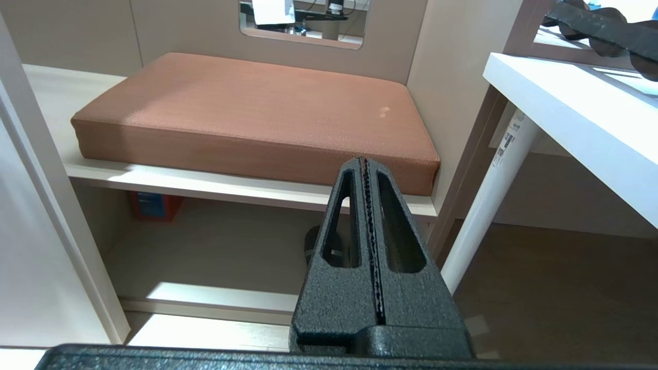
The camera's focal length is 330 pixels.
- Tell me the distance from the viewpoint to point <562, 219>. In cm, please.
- 129.5 centimetres
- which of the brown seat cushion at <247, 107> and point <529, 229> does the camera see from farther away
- point <529, 229>
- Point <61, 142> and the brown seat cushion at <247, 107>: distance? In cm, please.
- 37.1 centimetres
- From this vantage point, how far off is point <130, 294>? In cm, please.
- 78.0 centimetres
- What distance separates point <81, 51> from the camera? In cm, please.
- 90.2 centimetres
